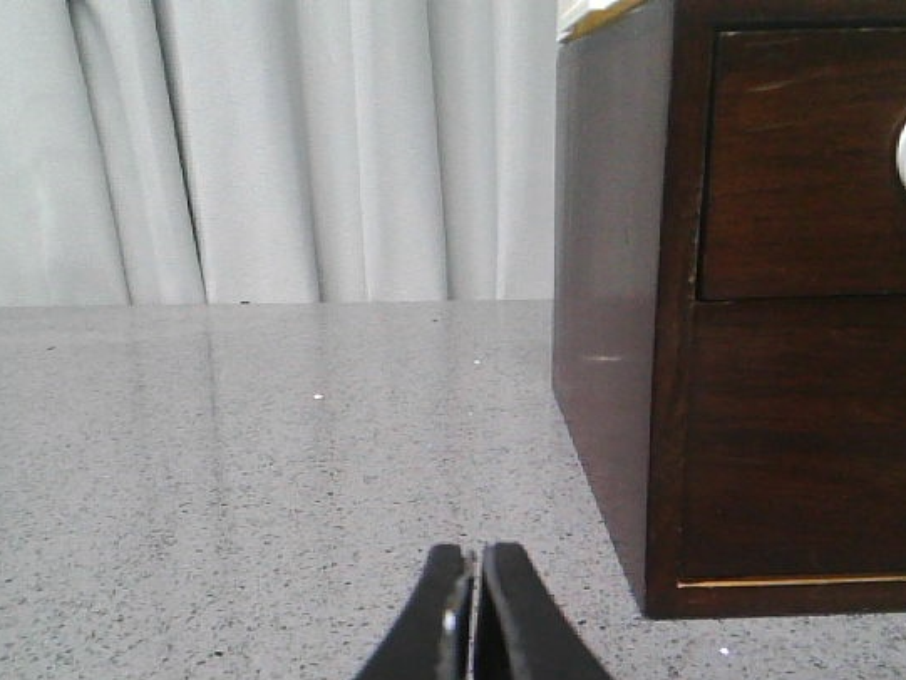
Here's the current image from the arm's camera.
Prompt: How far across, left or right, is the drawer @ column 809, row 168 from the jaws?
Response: Just about 0.10 metres right.

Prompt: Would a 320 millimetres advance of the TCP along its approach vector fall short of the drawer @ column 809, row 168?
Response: No.

